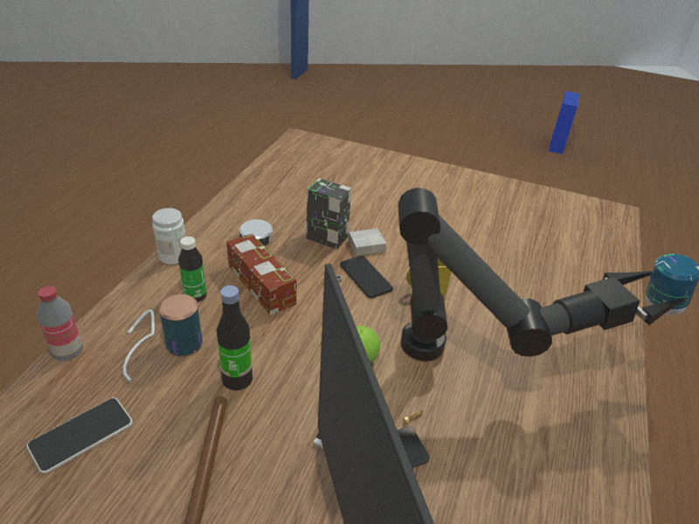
> How do the phone located at (79,435) and the jar located at (169,234) compare, which is closer to the camera?
(A) the jar
(B) the phone
B
> Which is further off, the box located at (261,273) or the point at (591,305)?
(A) the point at (591,305)
(B) the box located at (261,273)
B
> need distance the box located at (261,273) to the jar located at (169,234)
(A) 250 mm
(B) 416 mm
A
> Depth to the can located at (181,325), please.
(A) 1124 mm
(B) 1940 mm
(C) 651 mm
A
> closer one? the point at (332,236) / the point at (329,311)
(A) the point at (332,236)
(B) the point at (329,311)
B
